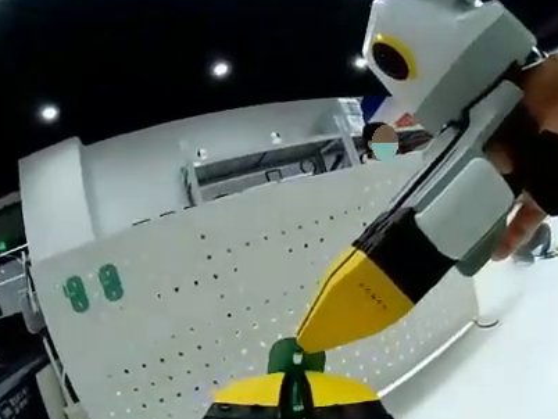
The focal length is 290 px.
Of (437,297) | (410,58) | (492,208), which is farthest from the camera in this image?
(437,297)

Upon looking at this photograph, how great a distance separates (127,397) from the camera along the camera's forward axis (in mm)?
279

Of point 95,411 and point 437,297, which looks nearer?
point 95,411

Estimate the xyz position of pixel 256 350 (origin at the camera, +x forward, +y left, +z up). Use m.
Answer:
(0.346, 0.031, -0.180)

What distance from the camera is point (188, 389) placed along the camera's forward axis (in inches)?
12.12

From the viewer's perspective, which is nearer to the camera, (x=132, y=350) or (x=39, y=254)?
(x=132, y=350)

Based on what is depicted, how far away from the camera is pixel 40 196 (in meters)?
2.025

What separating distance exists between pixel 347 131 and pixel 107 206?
241.8 cm

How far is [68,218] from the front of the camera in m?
2.089

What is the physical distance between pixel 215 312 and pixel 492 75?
0.353 m

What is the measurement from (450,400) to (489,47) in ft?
1.426

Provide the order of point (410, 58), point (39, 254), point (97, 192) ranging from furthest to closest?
point (97, 192) > point (39, 254) > point (410, 58)

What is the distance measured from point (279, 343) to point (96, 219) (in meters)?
2.798

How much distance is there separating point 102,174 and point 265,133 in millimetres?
1787

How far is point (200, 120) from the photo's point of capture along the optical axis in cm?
296.3

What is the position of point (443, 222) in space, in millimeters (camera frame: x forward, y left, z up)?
(79, -50, -3)

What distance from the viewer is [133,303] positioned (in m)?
0.311

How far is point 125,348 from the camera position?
0.295 m

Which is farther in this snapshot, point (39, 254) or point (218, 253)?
point (39, 254)

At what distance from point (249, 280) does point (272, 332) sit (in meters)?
0.075

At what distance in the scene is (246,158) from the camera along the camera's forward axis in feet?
8.270

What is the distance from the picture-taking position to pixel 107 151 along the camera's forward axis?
2565 mm

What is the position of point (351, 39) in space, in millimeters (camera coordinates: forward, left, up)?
(2807, -783, 1912)
